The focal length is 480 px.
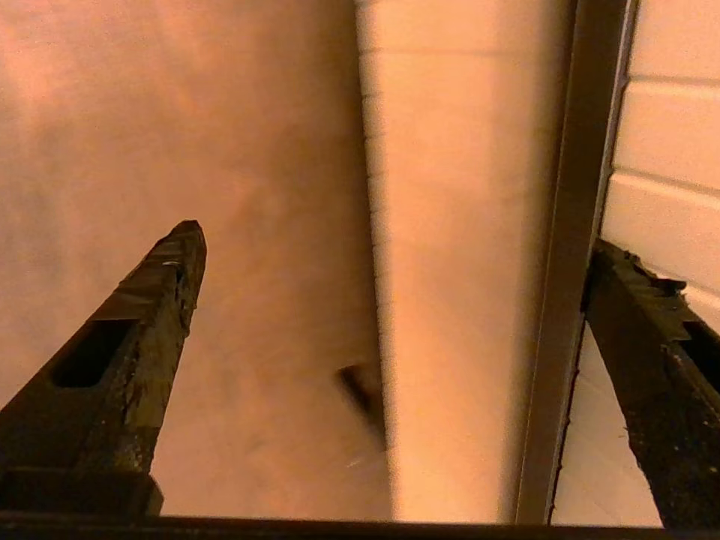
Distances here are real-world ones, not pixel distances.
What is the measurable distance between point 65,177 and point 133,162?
0.142 ft

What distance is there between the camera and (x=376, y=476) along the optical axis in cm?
58.2

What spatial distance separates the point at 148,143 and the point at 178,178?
31mm

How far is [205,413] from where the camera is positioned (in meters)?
0.436

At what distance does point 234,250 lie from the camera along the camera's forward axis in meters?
0.388

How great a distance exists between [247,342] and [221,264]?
8.1 cm

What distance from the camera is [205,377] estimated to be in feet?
1.380

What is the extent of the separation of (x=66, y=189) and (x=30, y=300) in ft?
0.280

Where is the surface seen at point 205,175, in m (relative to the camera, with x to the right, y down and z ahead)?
(-0.115, -0.070, 0.356)

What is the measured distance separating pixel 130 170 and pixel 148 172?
0.011 metres

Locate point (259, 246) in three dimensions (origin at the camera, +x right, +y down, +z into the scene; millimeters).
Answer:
(-83, -20, 399)

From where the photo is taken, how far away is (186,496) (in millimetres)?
465

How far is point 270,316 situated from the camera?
42.7 centimetres

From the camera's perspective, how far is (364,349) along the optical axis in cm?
49.8

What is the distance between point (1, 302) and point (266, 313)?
195mm

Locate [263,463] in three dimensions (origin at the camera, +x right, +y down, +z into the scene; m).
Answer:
(-0.099, 0.198, 0.489)

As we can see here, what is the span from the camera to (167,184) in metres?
0.342

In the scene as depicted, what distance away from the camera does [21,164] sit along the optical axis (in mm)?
300
